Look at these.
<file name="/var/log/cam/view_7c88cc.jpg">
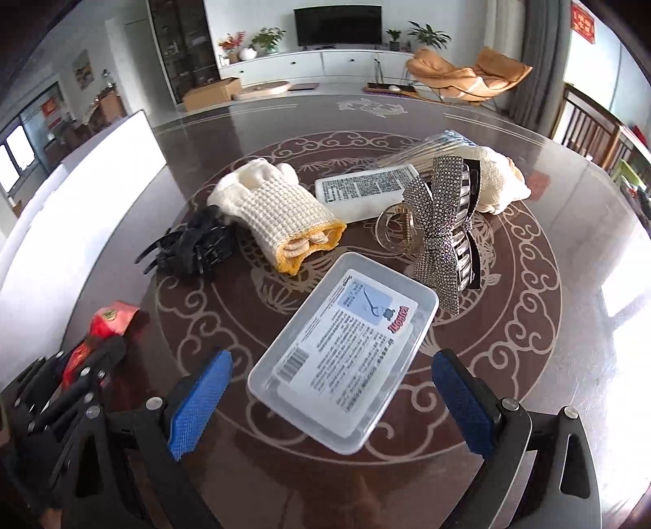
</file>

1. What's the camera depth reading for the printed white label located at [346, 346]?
Roughly 10.8 centimetres
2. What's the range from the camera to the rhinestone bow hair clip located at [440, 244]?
Roughly 12.5 centimetres
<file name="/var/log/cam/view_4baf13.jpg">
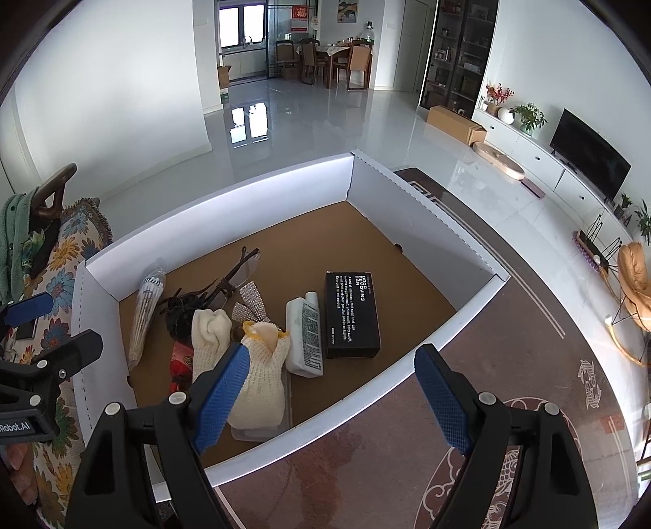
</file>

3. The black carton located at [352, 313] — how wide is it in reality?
Roughly 5.8 centimetres
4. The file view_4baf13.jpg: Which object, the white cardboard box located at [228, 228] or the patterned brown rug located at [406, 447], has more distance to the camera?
The white cardboard box
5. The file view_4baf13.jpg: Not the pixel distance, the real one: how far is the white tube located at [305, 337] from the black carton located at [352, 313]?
Roughly 5.8 centimetres
